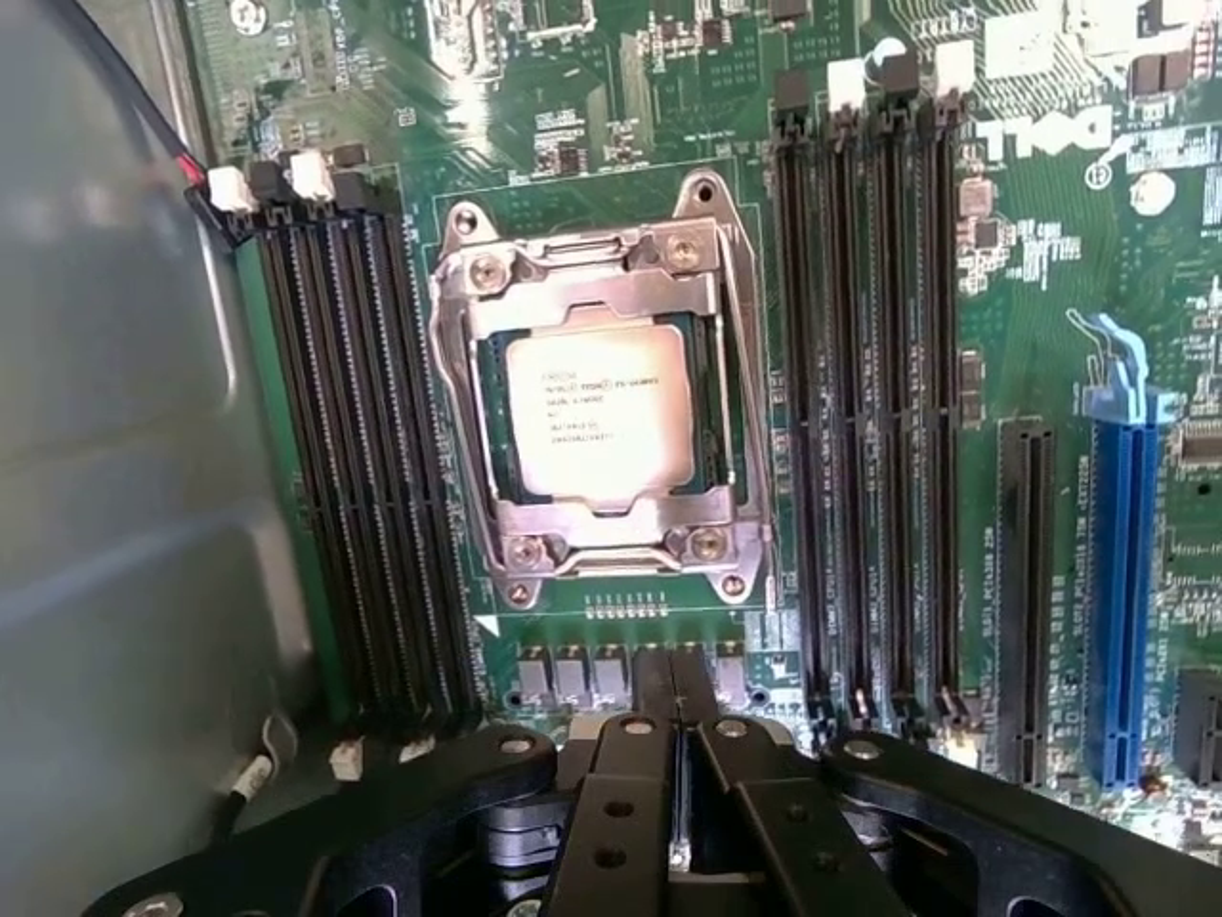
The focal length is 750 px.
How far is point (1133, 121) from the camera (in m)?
0.154
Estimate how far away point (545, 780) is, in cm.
10.3
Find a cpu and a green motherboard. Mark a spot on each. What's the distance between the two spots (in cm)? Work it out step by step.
Cpu: at (598, 409), depth ≈ 17.8 cm
Green motherboard: at (571, 94), depth ≈ 17.0 cm
Offset across the image ≈ 7.2 cm
Depth offset = 17.8 - 17.0 = 0.8 cm
Total distance = √(offset across the image² + depth offset²) = √(7.2² + 0.8²) = 7.2 cm
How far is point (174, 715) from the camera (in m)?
0.170
